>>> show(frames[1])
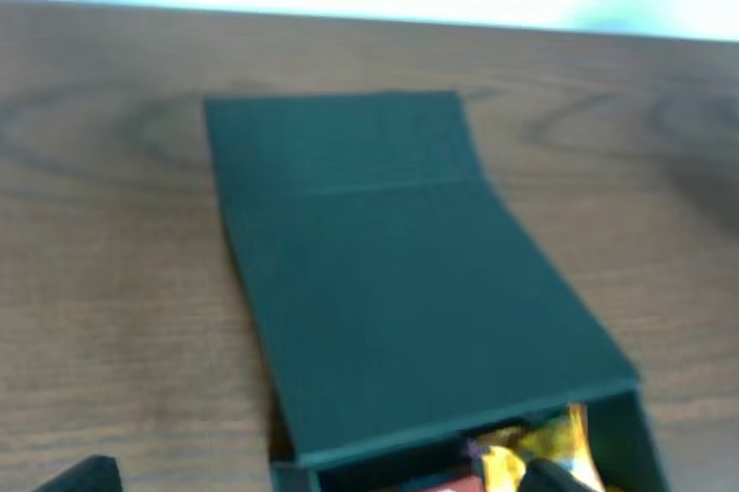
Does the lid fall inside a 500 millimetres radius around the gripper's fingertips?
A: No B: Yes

B

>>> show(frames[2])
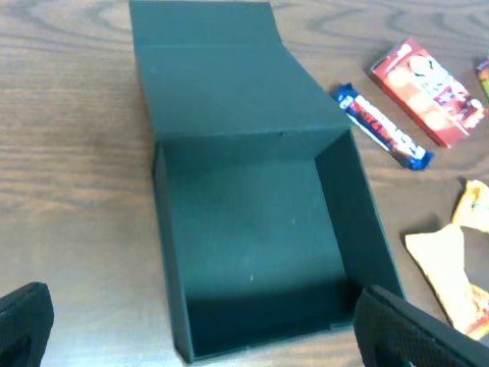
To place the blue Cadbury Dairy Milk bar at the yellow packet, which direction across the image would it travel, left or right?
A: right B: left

A

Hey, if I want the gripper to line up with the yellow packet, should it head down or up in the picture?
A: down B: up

A

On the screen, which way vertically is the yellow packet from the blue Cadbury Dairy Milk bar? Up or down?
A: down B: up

A

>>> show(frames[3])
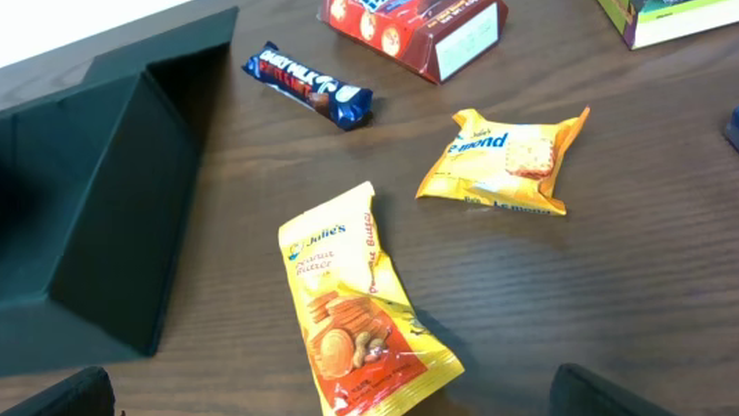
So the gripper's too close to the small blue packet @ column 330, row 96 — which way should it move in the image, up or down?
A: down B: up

A

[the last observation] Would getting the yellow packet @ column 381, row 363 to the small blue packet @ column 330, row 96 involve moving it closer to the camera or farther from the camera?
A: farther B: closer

A

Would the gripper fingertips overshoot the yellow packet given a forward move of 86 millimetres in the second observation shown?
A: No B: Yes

A

